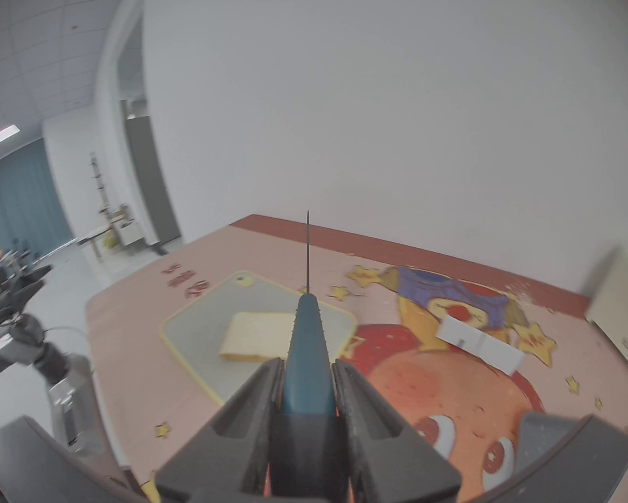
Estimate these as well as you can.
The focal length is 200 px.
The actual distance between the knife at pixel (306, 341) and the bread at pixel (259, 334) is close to 19.7 centimeters.
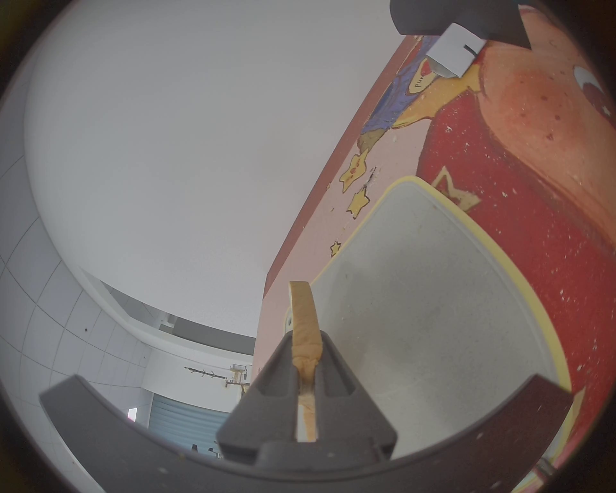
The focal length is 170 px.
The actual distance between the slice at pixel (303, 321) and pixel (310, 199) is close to 33.4 centimeters.
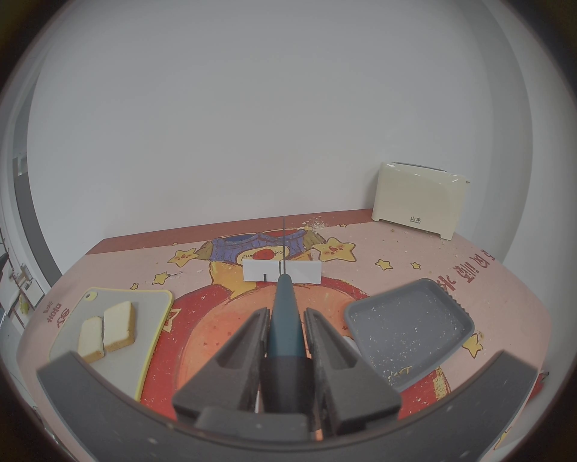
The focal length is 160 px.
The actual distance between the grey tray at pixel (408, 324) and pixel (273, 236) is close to 29.2 centimeters.
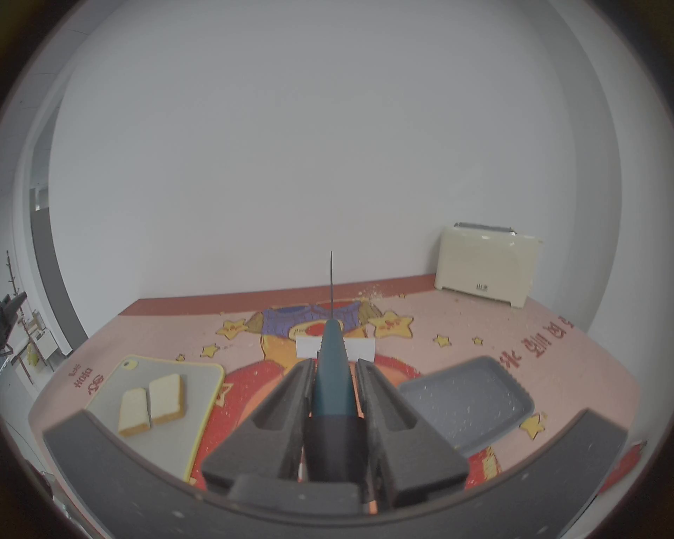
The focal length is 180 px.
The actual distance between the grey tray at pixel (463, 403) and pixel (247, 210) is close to 53.2 centimeters.
